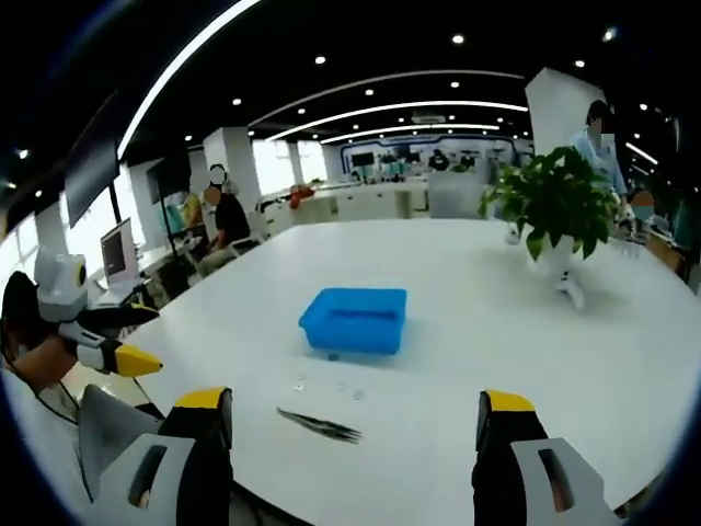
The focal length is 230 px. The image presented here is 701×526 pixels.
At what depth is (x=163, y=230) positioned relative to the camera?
1.445m

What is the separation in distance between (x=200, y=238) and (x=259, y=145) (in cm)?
364.8

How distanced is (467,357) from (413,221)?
0.829 meters

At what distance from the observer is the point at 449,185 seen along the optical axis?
58.70 inches

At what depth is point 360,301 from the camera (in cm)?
44.7

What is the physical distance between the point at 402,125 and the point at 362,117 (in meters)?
0.993

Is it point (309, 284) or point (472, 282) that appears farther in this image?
point (309, 284)

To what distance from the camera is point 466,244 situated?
0.708m

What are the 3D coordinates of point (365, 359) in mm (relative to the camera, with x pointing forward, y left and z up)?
(347, -18, -128)

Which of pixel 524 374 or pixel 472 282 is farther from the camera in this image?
pixel 472 282

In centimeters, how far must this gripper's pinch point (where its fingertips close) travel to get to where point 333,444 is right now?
16.9

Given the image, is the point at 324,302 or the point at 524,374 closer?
the point at 524,374

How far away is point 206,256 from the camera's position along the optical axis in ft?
6.262

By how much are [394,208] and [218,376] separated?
8.473ft

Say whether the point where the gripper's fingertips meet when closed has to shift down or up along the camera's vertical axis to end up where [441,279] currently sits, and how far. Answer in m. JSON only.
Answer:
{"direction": "up", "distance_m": 0.058}

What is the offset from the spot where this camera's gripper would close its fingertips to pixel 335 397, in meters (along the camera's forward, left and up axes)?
(0.165, 0.029, -0.102)

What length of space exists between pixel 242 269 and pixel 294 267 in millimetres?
251

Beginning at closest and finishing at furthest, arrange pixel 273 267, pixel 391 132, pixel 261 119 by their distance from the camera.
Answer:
pixel 273 267 < pixel 261 119 < pixel 391 132

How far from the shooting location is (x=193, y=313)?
1.832 ft

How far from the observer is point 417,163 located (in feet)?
15.512

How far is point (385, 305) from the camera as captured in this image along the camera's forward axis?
1.423 feet

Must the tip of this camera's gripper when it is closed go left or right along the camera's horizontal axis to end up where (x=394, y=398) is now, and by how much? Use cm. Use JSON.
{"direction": "right", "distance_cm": 5.1}

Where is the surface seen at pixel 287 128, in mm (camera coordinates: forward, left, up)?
(4381, 1524, 3455)

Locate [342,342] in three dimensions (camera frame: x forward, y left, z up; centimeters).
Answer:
(36.4, 1.8, -10.3)

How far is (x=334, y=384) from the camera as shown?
31.1cm

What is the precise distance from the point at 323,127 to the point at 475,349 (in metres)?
6.082

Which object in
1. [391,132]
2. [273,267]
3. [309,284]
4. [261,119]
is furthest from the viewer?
[391,132]
